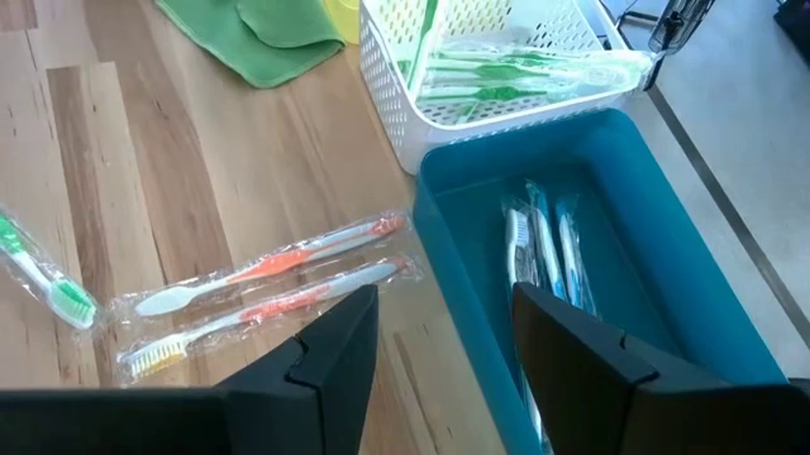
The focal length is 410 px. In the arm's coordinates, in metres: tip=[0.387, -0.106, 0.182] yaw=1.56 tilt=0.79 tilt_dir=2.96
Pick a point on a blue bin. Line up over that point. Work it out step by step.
Blue bin: at (665, 297)
Going straight down, the gripper lands at: (382, 364)
Gap right in the image ~ 0.228 m
Gap up in the image ~ 0.055 m
Image right, in the arm's axes = (cos(yaw), sin(yaw)) = (cos(1.56), sin(1.56)) = (0.011, 1.000)
Image up, in the arm's axes = (-sin(yaw), cos(yaw)) = (-1.000, 0.011)
Move = gap right * image right + gap up * image up = 0.228 * (0.011, 1.000) + 0.055 * (-1.000, 0.011) = (-0.052, 0.229) m
Goal = tip + move = (0.387, -0.106) + (-0.052, 0.229) = (0.335, 0.123) m
Distance to move = sqrt((-0.052)**2 + 0.229**2) = 0.235 m
Already lined up (within 0.02 m)? 0.235 >= 0.02, so no
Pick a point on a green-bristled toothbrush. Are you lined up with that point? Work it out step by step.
Green-bristled toothbrush: at (68, 298)
Going straight down, the gripper lands at: (382, 364)
Gap right in the image ~ -0.190 m
Gap up in the image ~ 0.031 m
Image right, in the arm's axes = (cos(yaw), sin(yaw)) = (cos(1.56), sin(1.56)) = (0.011, 1.000)
Image up, in the arm's axes = (-sin(yaw), cos(yaw)) = (-1.000, 0.011)
Move = gap right * image right + gap up * image up = -0.190 * (0.011, 1.000) + 0.031 * (-1.000, 0.011) = (-0.033, -0.190) m
Goal = tip + move = (0.387, -0.106) + (-0.033, -0.190) = (0.354, -0.296) m
Distance to move = sqrt((-0.033)**2 + (-0.190)**2) = 0.193 m
Lined up (within 0.02 m)? 0.193 >= 0.02, so no
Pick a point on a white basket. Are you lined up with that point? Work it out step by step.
White basket: at (538, 23)
Going straight down, the gripper lands at: (382, 364)
Gap right in the image ~ 0.132 m
Gap up in the image ~ 0.303 m
Image right, in the arm's axes = (cos(yaw), sin(yaw)) = (cos(1.56), sin(1.56)) = (0.011, 1.000)
Image up, in the arm's axes = (-sin(yaw), cos(yaw)) = (-1.000, 0.011)
Move = gap right * image right + gap up * image up = 0.132 * (0.011, 1.000) + 0.303 * (-1.000, 0.011) = (-0.302, 0.135) m
Goal = tip + move = (0.387, -0.106) + (-0.302, 0.135) = (0.085, 0.029) m
Distance to move = sqrt((-0.302)**2 + 0.135**2) = 0.331 m
Lined up (within 0.02 m)? 0.331 >= 0.02, so no
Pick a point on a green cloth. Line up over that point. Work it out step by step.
Green cloth: at (271, 37)
Going straight down, the gripper lands at: (382, 364)
Gap right in the image ~ -0.106 m
Gap up in the image ~ 0.260 m
Image right, in the arm's axes = (cos(yaw), sin(yaw)) = (cos(1.56), sin(1.56)) = (0.011, 1.000)
Image up, in the arm's axes = (-sin(yaw), cos(yaw)) = (-1.000, 0.011)
Move = gap right * image right + gap up * image up = -0.106 * (0.011, 1.000) + 0.260 * (-1.000, 0.011) = (-0.261, -0.103) m
Goal = tip + move = (0.387, -0.106) + (-0.261, -0.103) = (0.126, -0.209) m
Distance to move = sqrt((-0.261)**2 + (-0.103)**2) = 0.281 m
Already lined up (within 0.02 m)? 0.281 >= 0.02, so no
